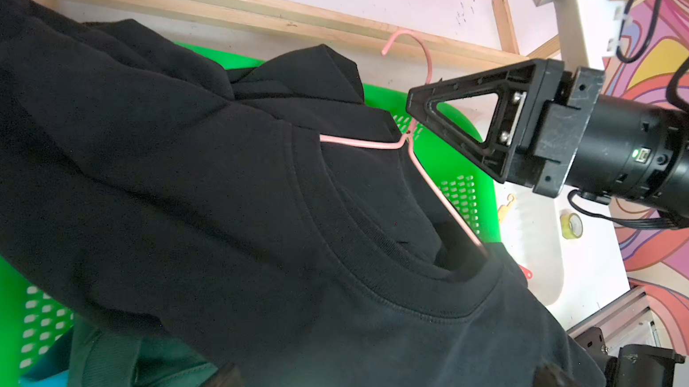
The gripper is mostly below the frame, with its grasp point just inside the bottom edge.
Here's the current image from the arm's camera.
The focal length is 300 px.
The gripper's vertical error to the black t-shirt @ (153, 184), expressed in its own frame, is 3.2cm up.
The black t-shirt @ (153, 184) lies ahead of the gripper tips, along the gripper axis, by 7.7cm.
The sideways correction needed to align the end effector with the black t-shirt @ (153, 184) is 11.6cm to the left.
